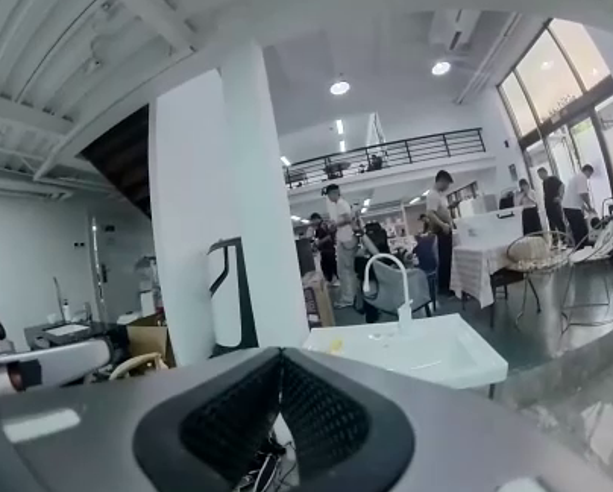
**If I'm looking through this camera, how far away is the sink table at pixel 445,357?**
0.767 meters, roughly.

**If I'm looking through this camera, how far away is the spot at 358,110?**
6.391 meters, roughly.

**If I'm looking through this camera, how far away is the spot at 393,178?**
6.568 meters, roughly.

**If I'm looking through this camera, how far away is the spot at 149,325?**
1.674 meters, roughly.

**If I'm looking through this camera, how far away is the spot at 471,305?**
2.214 meters, roughly.

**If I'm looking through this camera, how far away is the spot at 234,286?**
1.596 meters, roughly.

